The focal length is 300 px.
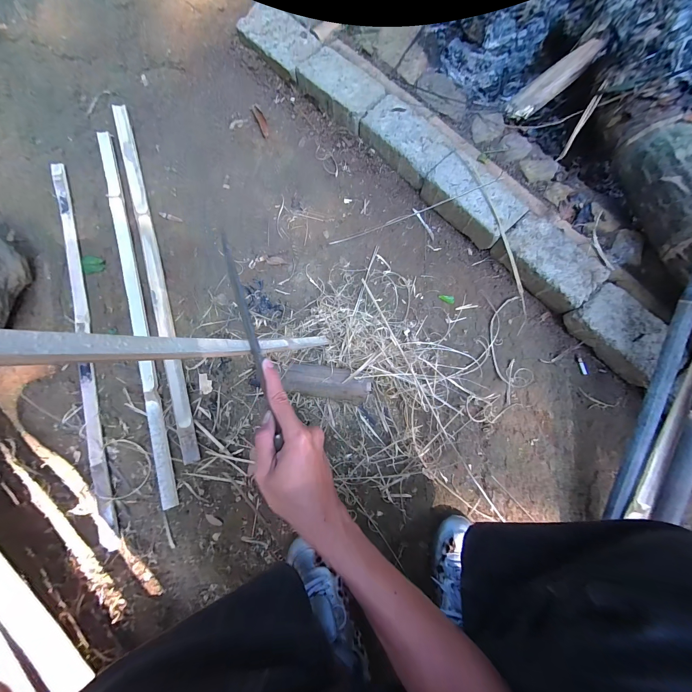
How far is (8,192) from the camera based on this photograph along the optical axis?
28.29 inches

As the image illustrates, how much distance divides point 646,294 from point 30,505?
4.240 feet

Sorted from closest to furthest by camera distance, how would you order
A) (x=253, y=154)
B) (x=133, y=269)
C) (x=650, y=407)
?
(x=650, y=407)
(x=133, y=269)
(x=253, y=154)

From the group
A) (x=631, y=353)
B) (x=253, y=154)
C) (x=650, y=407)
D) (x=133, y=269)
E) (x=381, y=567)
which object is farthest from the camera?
(x=253, y=154)

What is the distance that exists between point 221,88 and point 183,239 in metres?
0.418

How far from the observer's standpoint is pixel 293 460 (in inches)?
11.13

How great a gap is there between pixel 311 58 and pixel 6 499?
1157 mm

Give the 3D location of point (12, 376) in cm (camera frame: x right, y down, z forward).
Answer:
(-72.3, 6.5, 64.0)

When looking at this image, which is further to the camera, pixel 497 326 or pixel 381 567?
pixel 497 326

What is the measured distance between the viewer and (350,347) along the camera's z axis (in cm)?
62.7

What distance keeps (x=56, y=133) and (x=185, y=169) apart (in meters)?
0.358

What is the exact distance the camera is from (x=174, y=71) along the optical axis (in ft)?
2.562

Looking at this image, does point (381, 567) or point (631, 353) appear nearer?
point (381, 567)

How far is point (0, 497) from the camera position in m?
0.580

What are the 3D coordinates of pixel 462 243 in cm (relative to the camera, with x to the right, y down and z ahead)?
(27.2, -24.0, 69.1)

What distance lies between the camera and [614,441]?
0.602 m

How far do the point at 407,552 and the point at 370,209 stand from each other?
29.40 inches

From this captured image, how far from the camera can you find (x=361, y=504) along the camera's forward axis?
583 mm

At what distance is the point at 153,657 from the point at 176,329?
0.548 m

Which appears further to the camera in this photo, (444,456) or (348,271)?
(348,271)

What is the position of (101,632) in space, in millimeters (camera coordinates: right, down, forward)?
(-438, 514, 530)

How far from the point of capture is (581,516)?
0.581 metres

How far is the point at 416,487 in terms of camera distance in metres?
0.595
